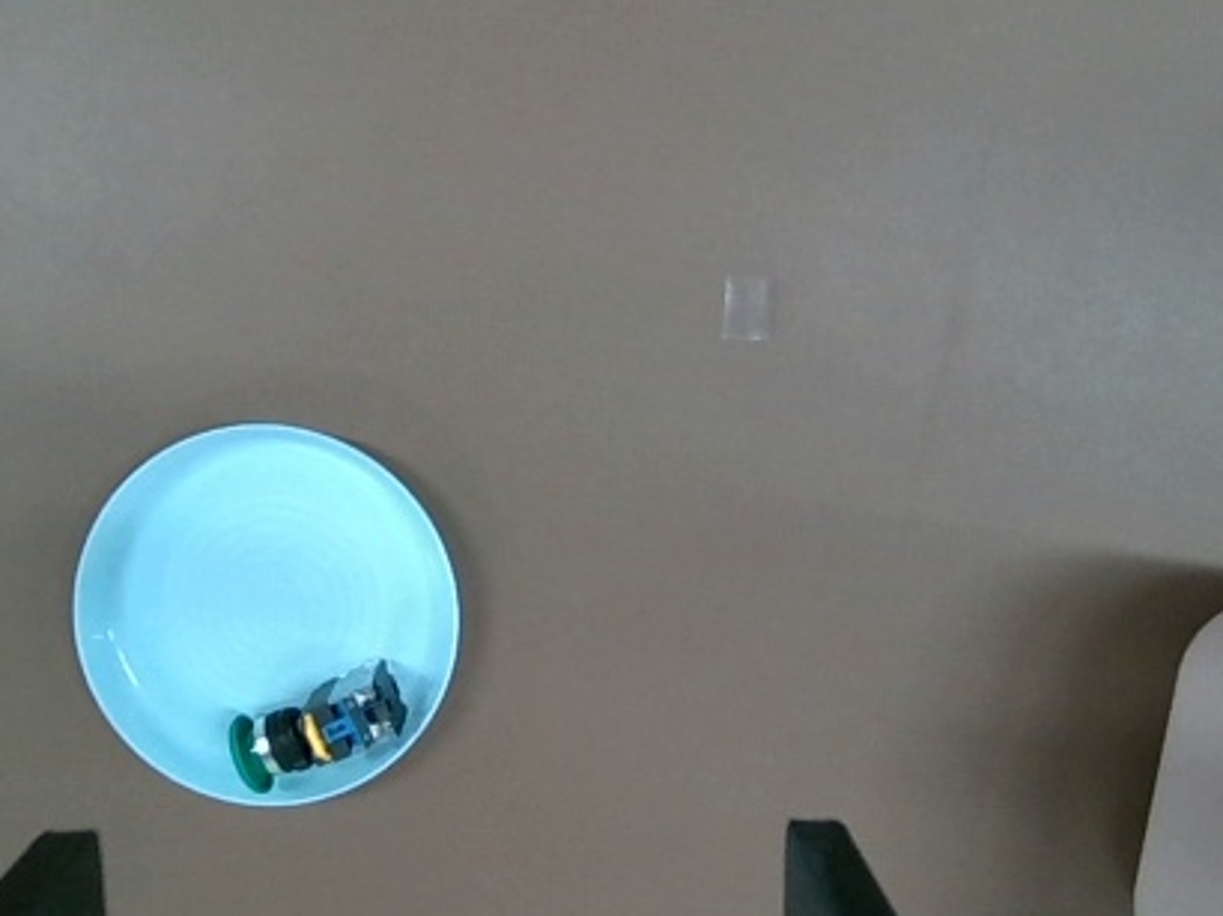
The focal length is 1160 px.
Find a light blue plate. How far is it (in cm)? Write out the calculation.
Position in the image: (261, 562)
Edges: (76, 614), (457, 614)
Size in the image = 457 - 76 = 381 px
Physical size ≈ 18.4 cm
Distance = focal length · physical size / size in the image = 1160 · 18.4 / 381 = 56.0 cm
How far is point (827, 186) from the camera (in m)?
0.54
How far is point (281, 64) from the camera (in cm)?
54.4
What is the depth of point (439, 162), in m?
0.55
